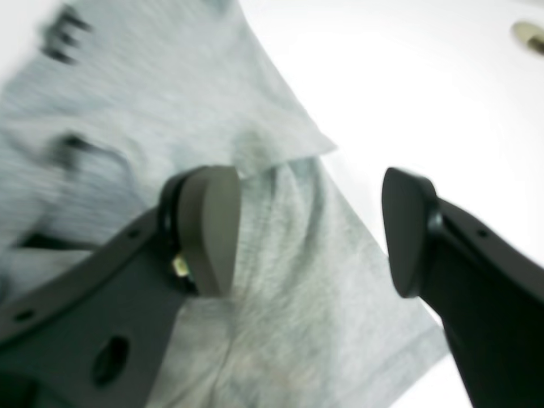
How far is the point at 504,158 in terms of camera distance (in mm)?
286

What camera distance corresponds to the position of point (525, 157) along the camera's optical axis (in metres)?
0.29

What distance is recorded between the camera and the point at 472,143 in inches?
11.43

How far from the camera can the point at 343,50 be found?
32.6 cm

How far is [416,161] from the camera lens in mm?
276

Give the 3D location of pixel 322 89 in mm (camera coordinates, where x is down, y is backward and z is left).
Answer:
(-113, -303, -50)

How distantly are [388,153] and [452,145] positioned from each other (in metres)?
0.07

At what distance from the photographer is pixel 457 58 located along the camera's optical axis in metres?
0.34

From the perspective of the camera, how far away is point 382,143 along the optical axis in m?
0.28

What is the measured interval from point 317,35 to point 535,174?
268 mm

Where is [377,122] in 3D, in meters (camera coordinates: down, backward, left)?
(-0.079, -0.291, -0.102)

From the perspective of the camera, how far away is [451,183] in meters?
0.27

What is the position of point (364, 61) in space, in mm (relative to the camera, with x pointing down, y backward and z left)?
(-152, -322, -99)

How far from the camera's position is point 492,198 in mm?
267
